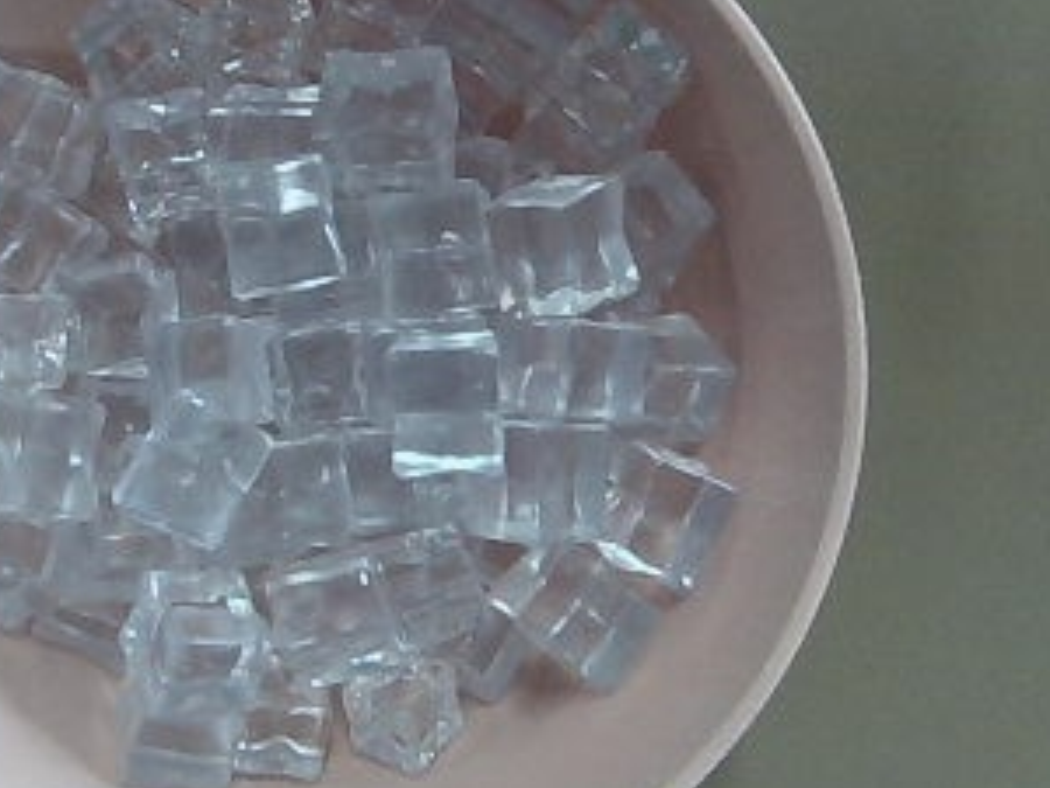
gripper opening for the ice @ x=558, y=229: 1.0 in
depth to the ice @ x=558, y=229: 12.3 in
